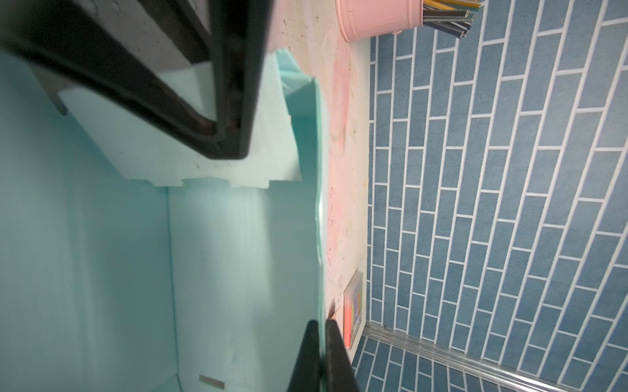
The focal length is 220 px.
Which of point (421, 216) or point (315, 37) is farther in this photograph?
point (421, 216)

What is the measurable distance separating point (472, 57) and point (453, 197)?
28.8 centimetres

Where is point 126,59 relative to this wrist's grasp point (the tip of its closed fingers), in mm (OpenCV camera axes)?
(-46, -84, -41)

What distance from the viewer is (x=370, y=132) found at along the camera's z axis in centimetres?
59.8

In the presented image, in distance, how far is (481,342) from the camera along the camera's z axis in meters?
0.643

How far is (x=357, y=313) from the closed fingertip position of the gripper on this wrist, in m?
0.511

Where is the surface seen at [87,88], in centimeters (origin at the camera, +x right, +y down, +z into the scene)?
(-5.4, -2.6, 5.2)

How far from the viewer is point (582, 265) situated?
48.8cm

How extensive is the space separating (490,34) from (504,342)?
718 mm

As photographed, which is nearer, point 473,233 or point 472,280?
point 473,233

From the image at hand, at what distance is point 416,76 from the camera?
0.514m

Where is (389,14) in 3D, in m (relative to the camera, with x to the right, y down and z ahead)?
(0.098, -0.252, 0.311)

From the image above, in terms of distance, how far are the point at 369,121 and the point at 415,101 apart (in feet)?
0.382

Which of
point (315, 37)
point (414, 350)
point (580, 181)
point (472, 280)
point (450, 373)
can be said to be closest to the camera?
point (315, 37)

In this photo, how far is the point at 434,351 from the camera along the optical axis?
705mm

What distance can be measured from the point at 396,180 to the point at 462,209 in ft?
0.566

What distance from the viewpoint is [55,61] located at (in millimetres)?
44

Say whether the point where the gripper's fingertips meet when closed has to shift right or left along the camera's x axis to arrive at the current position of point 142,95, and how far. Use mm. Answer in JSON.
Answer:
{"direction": "left", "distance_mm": 44}

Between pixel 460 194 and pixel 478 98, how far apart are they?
20.4 cm

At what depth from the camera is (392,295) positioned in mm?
727

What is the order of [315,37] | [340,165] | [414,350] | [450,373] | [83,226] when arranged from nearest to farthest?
[83,226]
[315,37]
[340,165]
[450,373]
[414,350]

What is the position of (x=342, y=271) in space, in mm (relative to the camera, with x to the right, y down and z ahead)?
(49, 132, 470)

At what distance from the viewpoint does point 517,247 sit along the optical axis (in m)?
0.530

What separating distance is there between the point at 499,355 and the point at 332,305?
0.574 m

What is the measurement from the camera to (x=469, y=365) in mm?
660

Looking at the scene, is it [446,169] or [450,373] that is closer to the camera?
[446,169]

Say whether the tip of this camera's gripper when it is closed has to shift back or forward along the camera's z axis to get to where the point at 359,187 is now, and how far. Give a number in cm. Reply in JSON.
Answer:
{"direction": "forward", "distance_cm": 44.6}
